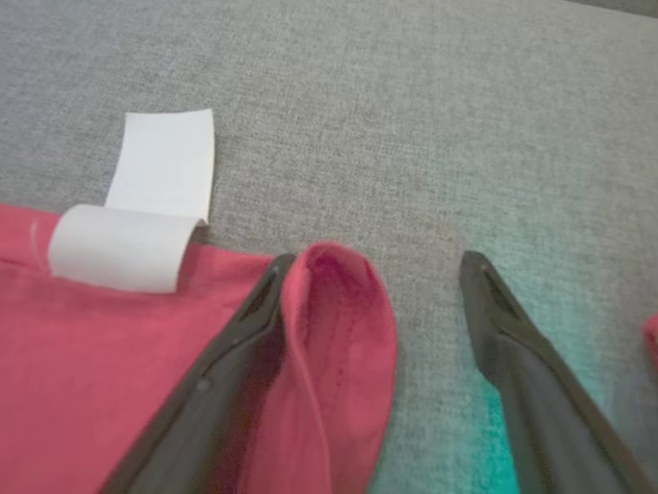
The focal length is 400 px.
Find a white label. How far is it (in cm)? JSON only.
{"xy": [153, 193], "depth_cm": 10.4}
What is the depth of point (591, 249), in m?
0.111
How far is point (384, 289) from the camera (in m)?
0.091
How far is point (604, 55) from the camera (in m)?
0.158
